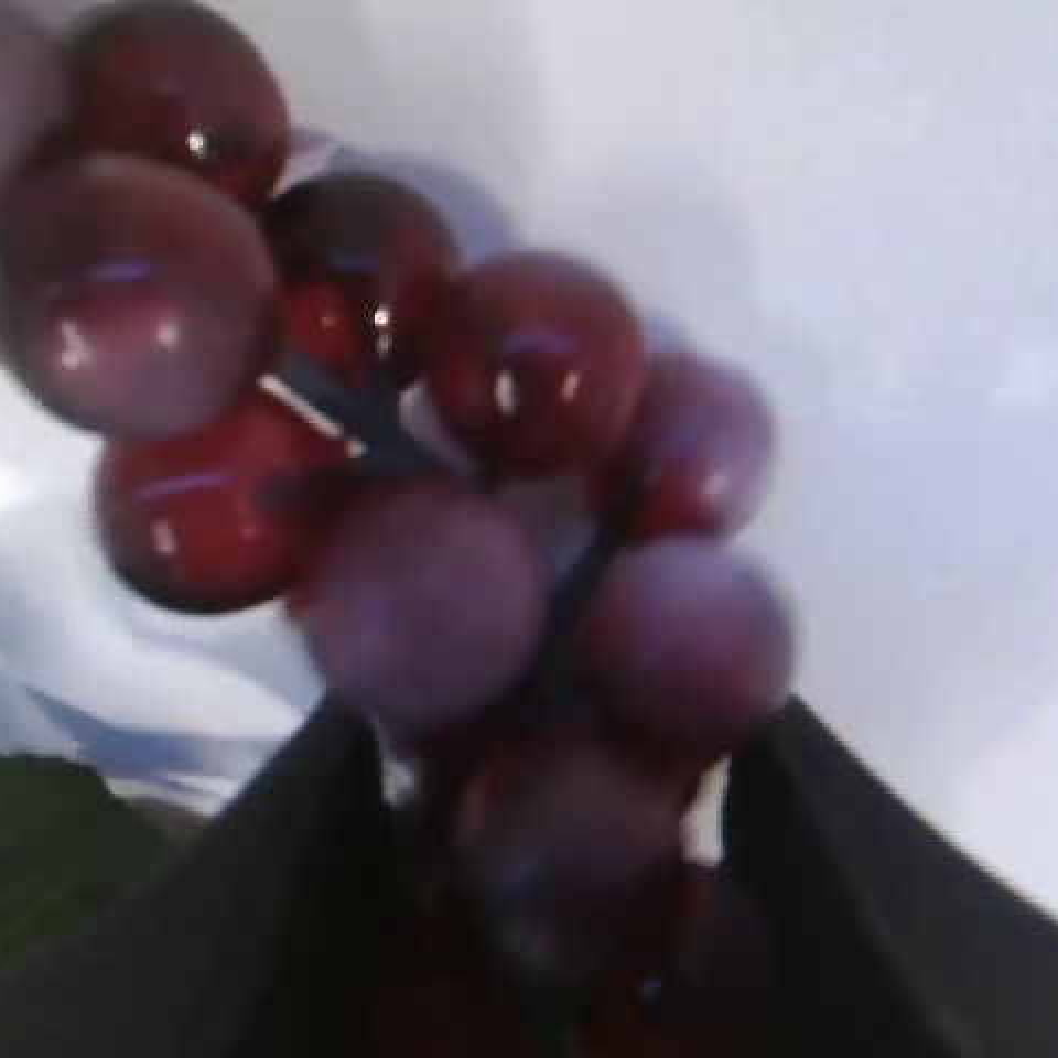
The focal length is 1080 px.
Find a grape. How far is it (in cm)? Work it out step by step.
Pixel: (131, 281)
Opposite edges: (131, 159), (131, 437)
Size in the image = 437 - 159 = 278 px
Real size ≈ 1.9 cm
Distance from the camera = focal length · real size / size in the image = 1080 · 1.9 / 278 = 7.4 cm
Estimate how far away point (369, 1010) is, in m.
0.10
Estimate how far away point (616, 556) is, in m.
0.09
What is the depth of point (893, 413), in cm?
10.6
